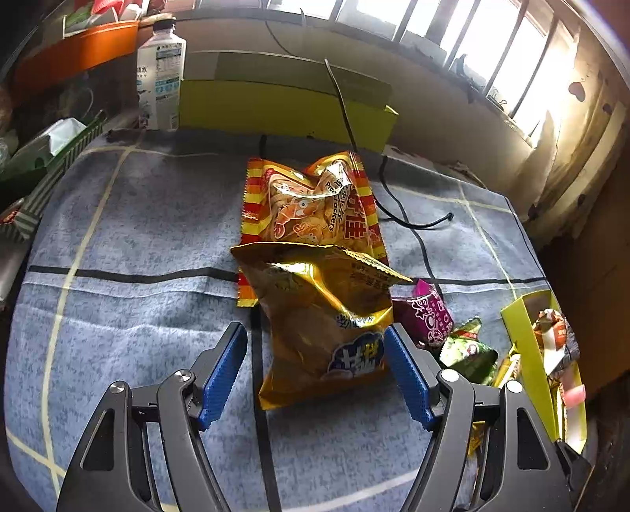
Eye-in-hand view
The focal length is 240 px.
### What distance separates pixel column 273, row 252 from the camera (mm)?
112 mm.

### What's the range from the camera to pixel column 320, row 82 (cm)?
21.0 cm.

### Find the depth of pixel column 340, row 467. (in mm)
105 mm.

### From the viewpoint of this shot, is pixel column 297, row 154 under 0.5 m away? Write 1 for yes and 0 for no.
1

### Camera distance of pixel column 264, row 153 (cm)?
26.0 cm.

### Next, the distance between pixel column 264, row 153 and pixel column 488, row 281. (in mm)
314 mm.

